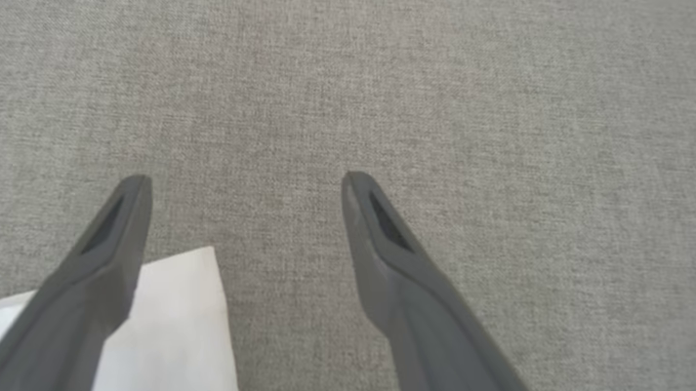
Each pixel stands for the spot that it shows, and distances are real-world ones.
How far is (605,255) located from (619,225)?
0.012 meters

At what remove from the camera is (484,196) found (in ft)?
0.522

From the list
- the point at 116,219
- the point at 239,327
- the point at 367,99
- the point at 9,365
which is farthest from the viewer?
the point at 367,99

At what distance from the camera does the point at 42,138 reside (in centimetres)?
13.2

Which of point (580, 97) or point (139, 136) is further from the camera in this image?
point (580, 97)

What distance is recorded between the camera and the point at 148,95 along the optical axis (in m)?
0.143

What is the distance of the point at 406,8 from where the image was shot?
173 mm

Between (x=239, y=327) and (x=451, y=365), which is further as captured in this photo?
(x=239, y=327)

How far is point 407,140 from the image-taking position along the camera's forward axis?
15.8 centimetres

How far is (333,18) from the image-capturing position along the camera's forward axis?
166 mm

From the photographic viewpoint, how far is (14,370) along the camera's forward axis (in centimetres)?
5.8

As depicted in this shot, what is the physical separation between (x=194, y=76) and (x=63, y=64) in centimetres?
4.3

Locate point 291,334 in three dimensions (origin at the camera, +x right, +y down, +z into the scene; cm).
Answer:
(-1.6, 3.9, 13.5)

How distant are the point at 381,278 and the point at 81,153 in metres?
0.101

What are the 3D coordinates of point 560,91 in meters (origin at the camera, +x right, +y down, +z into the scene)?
(0.072, -0.036, 0.177)

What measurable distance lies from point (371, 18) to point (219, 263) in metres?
0.100

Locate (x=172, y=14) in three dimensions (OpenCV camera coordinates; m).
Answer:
(-0.059, -0.062, 0.153)

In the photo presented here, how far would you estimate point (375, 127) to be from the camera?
0.157 meters

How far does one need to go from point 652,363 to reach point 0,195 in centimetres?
20.0

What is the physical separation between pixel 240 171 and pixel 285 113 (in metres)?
0.024

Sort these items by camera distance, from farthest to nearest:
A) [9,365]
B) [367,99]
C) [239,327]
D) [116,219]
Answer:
[367,99] → [239,327] → [116,219] → [9,365]

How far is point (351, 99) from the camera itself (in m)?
0.158

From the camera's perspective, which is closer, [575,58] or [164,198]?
[164,198]
